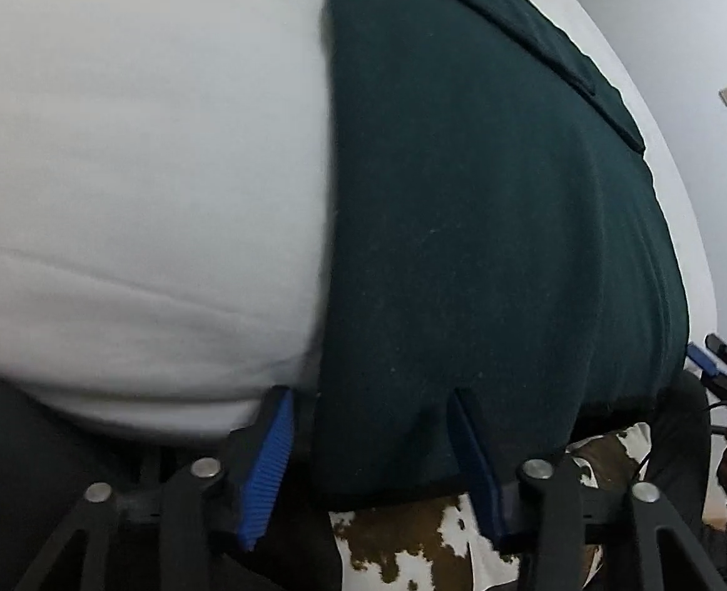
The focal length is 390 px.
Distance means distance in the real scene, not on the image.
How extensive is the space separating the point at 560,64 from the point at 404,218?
1.048 feet

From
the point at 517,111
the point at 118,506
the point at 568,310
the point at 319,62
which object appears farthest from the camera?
the point at 517,111

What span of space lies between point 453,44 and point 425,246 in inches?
5.80

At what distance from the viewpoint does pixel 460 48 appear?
0.628ft

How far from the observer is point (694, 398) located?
12.65 inches

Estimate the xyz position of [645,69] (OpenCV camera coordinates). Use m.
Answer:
(1.303, -1.052, 1.182)

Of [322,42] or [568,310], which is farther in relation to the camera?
[568,310]

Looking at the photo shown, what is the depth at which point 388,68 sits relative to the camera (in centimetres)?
14.3

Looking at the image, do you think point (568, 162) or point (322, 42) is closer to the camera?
point (322, 42)

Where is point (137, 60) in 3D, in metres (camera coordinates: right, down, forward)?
(-0.073, -0.076, 0.091)

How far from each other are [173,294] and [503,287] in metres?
0.123

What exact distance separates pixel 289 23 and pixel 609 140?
0.363 meters

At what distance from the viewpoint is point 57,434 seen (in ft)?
0.264

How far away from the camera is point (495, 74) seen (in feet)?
0.679

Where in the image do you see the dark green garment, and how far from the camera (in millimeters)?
(483, 212), 152 millimeters

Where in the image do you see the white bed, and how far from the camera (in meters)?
(89, 144), 0.080 meters

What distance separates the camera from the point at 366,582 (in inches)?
5.56

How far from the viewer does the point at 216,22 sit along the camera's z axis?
0.363ft

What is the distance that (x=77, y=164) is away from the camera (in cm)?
7.7
